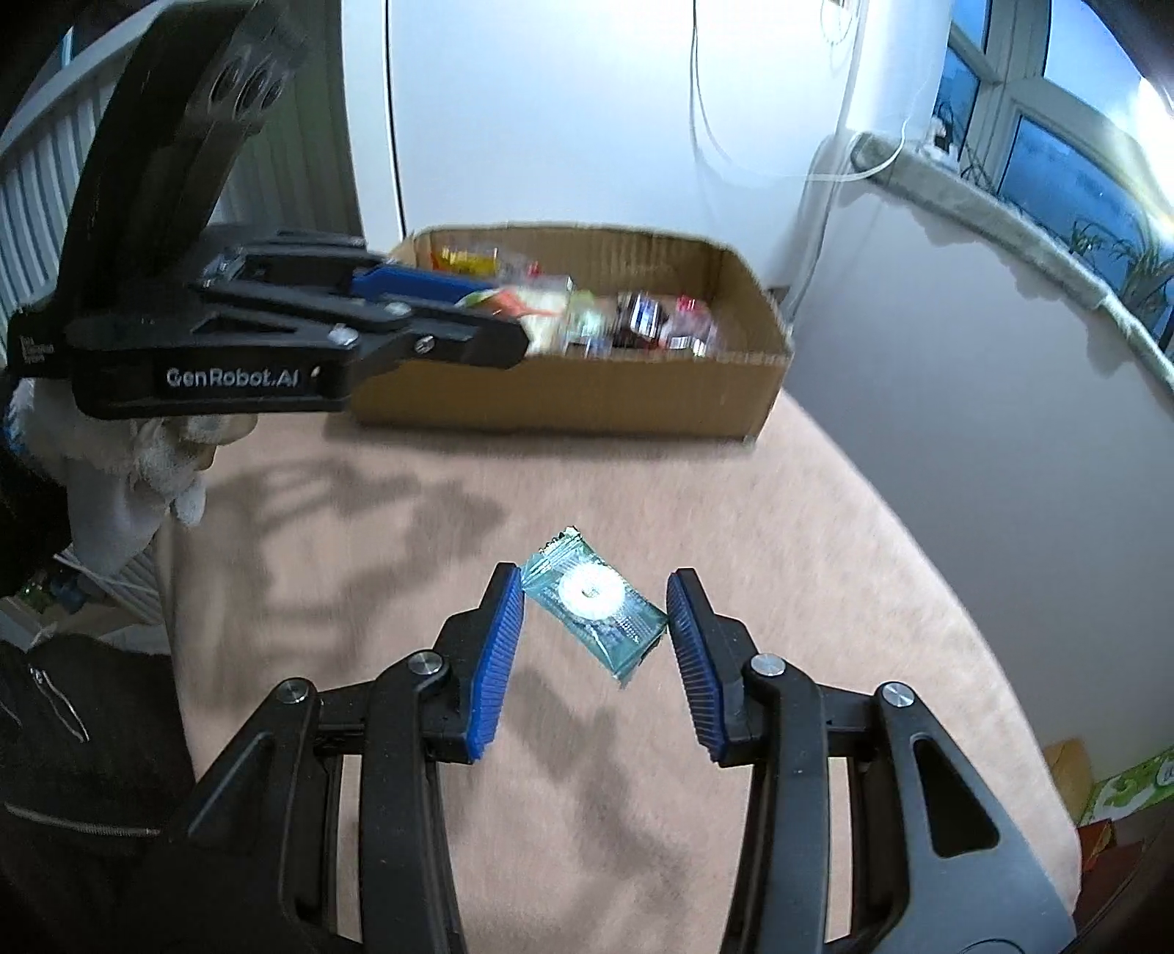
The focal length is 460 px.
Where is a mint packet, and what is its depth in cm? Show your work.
Pixel: (569, 577)
Edges: (569, 630), (620, 576)
Size in the image = sqrt((620 - 569)^2 + (630 - 576)^2) = 74 px
Actual size ≈ 2.0 cm
Depth = focal length * actual size / size in the image = 460 * 2.0 / 74 = 12.4 cm
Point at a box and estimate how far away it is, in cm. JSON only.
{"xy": [629, 392], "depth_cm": 23.1}
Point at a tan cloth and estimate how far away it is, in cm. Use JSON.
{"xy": [332, 555], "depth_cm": 19.9}
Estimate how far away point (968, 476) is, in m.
0.48
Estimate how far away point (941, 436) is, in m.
0.52
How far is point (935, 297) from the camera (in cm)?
46.0
